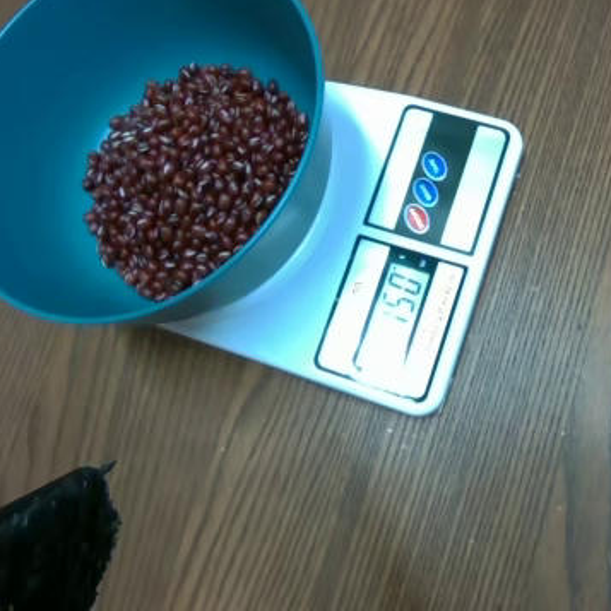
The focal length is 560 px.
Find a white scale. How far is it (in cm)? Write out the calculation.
Location: (355, 320)
Endpoints: (300, 376), (394, 95)
Apparent span = √((394 − 300)² + (376 − 95)²) = 296 px
Physical span ≈ 15.0 cm
Distance = focal length × physical span / apparent span = 560 × 15.0 / 296 = 28.4 cm
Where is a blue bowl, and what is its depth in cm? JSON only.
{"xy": [84, 45], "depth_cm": 26.3}
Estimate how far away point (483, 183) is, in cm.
27.2
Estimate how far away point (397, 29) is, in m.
0.323
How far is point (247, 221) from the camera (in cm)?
24.8
